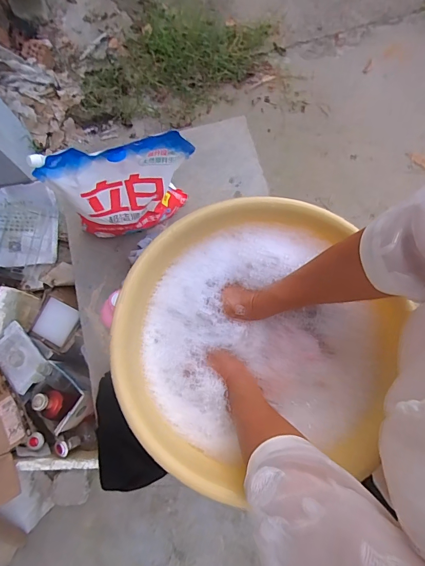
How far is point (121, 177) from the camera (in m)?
0.87
